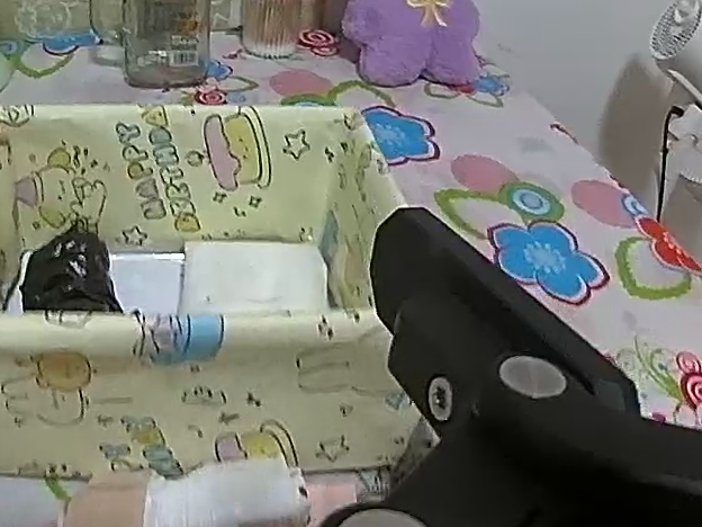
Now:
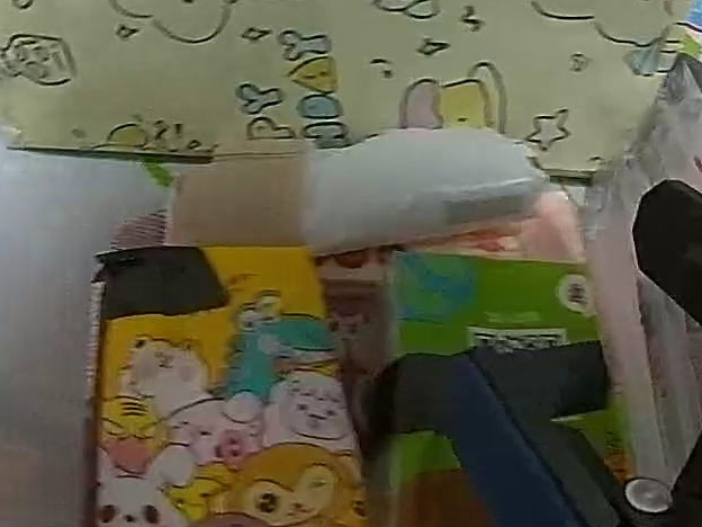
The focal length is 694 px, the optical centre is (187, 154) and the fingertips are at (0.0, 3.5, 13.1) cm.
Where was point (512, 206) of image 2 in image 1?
[286, 521]
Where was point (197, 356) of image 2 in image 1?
out of view
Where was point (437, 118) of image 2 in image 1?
[242, 453]
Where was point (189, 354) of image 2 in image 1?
out of view
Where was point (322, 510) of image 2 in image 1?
out of view
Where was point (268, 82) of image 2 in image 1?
[119, 442]
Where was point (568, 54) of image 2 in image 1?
[336, 407]
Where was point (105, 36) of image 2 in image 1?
[5, 423]
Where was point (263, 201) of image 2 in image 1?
[120, 520]
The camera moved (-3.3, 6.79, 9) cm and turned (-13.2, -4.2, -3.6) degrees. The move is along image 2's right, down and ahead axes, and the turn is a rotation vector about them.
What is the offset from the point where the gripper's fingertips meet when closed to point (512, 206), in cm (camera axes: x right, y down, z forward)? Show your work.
Same point in image 1: (286, 521)
Lens distortion: too large to triangulate
Depth by eye ≈ 15.9 cm
Right of the camera ≈ 8.1 cm
Down from the camera ≈ 1.3 cm
From the fingertips = (right, down, depth) - fingertips = (8.1, 1.3, 15.9) - (0.0, 3.5, 13.1) = (8.1, -2.2, 2.8) cm
Between the fingers? no
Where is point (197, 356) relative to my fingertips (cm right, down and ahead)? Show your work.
Same point in image 1: out of view, so can't triangulate
Depth by eye ≈ 13.4 cm
Right of the camera = (x - centre x) × depth / focal length = (197 - 187) × 13.4 / 694 = 0.2 cm
Down from the camera = (y - centre y) × depth / focal length = (356 - 154) × 13.4 / 694 = 3.9 cm
From the fingertips = (right, down, depth) - fingertips = (0.2, 3.9, 13.4) - (0.0, 3.5, 13.1) = (0.2, 0.4, 0.3) cm
Between the fingers? yes
